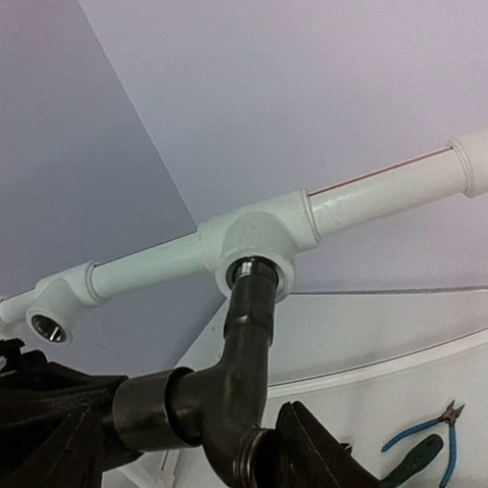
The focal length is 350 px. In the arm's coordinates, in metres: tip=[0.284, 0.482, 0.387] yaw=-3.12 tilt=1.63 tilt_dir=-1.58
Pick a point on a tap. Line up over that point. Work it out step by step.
Tap: at (236, 345)
Going straight down, the gripper lands at: (192, 425)
Gap right in the picture ≈ 0.017 m
Gap up in the picture ≈ 0.030 m
Picture right, in the arm's axes = (cos(yaw), sin(yaw)) = (cos(-3.12), sin(-3.12)) = (-1.000, -0.022)
Picture up, in the arm's axes = (-sin(yaw), cos(yaw)) = (0.022, -1.000)
Move = gap right × picture right + gap up × picture up = 0.017 × (-1.000, -0.022) + 0.030 × (0.022, -1.000) = (-0.016, -0.030) m
Goal = tip + move = (0.284, 0.482) + (-0.016, -0.030) = (0.268, 0.452) m
Length of the move = √((-0.016)² + (-0.030)²) = 0.034 m
Lined up already (within 0.02 m)? 0.034 ≥ 0.02, so no
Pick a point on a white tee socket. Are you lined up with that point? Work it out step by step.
White tee socket: at (267, 238)
Going straight down, the gripper lands at: (192, 425)
Gap right in the picture ≈ 0.044 m
Gap up in the picture ≈ 0.089 m
Picture right, in the arm's axes = (cos(yaw), sin(yaw)) = (cos(-3.12), sin(-3.12)) = (-1.000, -0.022)
Picture up, in the arm's axes = (-sin(yaw), cos(yaw)) = (0.022, -1.000)
Move = gap right × picture right + gap up × picture up = 0.044 × (-1.000, -0.022) + 0.089 × (0.022, -1.000) = (-0.042, -0.090) m
Goal = tip + move = (0.284, 0.482) + (-0.042, -0.090) = (0.242, 0.392) m
Length of the move = √((-0.042)² + (-0.090)²) = 0.099 m
Lined up (within 0.02 m)? 0.099 ≥ 0.02, so no
